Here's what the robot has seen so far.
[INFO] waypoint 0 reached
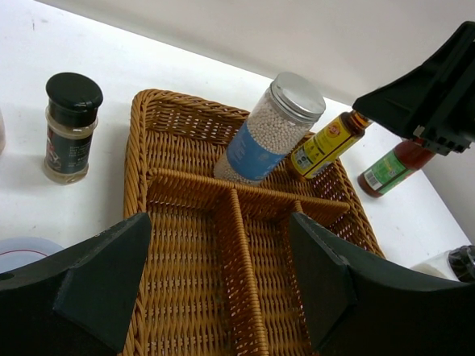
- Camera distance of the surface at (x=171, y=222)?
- 0.327m.
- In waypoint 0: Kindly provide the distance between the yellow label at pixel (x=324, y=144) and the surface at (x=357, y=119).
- 0.046m.
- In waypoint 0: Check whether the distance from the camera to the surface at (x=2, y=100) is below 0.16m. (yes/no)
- No.
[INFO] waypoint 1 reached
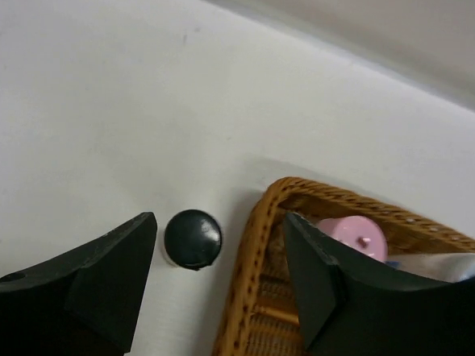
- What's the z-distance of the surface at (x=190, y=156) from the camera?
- 0.339m.
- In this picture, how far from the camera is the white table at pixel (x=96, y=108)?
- 0.325m.
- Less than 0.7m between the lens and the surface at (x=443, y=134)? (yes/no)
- Yes.
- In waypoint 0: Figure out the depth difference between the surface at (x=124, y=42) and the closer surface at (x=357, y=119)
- 0.149m.
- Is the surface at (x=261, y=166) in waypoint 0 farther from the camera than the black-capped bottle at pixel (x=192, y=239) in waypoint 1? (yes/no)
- Yes.
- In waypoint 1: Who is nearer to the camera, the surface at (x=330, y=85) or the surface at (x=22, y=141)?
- The surface at (x=22, y=141).
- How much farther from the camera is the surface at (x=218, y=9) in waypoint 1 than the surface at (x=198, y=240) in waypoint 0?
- 0.076m.
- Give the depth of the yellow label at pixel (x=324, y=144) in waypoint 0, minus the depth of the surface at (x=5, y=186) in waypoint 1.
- 0.090m.
